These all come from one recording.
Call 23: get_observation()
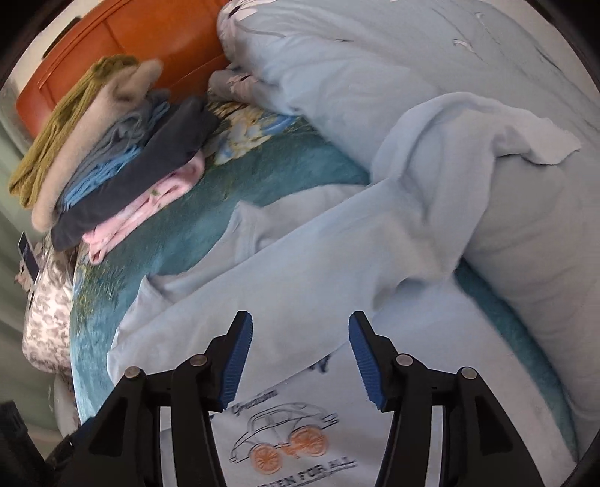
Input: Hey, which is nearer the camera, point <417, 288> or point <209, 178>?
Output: Point <417, 288>.
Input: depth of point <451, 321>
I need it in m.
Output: 0.125 m.
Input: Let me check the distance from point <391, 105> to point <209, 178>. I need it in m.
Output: 0.264 m.
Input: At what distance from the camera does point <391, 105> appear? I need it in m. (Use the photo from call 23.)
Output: 0.159 m.
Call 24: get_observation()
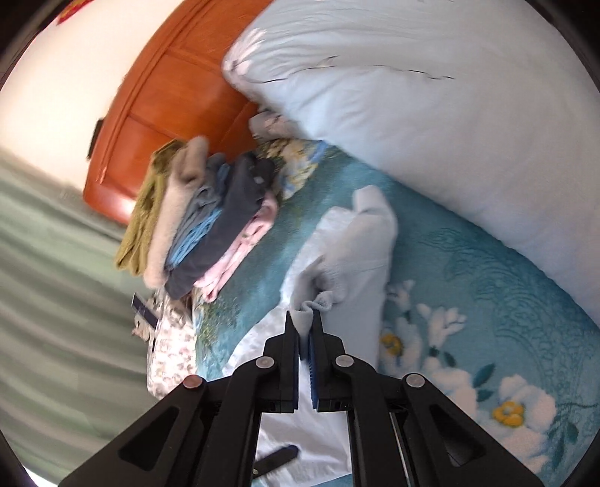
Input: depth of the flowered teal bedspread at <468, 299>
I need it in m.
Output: 0.150 m.
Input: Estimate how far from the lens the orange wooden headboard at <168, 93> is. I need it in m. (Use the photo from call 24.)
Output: 0.540 m.
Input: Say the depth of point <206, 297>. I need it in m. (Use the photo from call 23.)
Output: 0.190 m.
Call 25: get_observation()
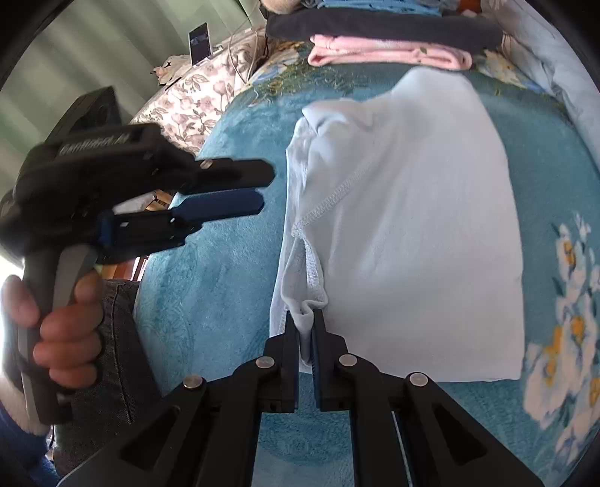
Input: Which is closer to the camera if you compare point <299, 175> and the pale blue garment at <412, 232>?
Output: The pale blue garment at <412, 232>.
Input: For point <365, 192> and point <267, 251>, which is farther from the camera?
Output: Point <267, 251>.
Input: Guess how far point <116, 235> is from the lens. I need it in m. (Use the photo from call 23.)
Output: 0.333 m.
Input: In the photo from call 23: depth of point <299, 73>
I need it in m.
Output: 0.211 m.
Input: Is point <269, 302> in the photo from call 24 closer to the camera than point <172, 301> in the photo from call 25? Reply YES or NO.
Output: NO.
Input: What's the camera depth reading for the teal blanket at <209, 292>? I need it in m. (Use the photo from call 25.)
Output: 0.202 m.
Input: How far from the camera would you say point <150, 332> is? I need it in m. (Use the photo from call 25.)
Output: 0.219 m.
